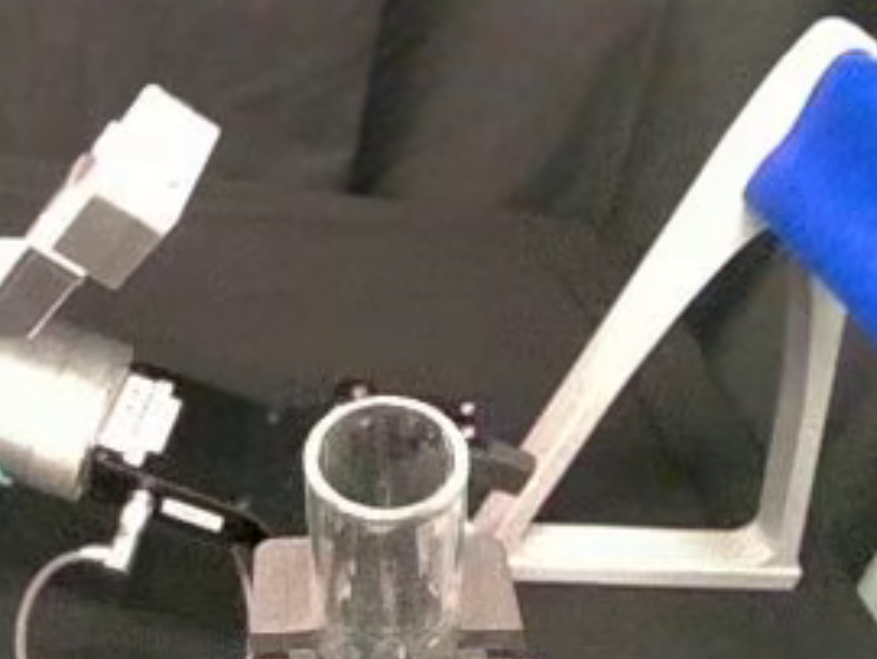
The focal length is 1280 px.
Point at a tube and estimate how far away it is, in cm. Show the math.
Pixel: (384, 465)
Endpoints: (323, 616), (456, 616)
Size in the image = 456 - 323 = 133 px
True size ~ 1.6 cm
Depth = focal length * true size / size in the image = 1280 * 1.6 / 133 = 15.4 cm
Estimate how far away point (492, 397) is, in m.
0.711
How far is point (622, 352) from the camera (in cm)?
52.8
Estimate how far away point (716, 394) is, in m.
0.748
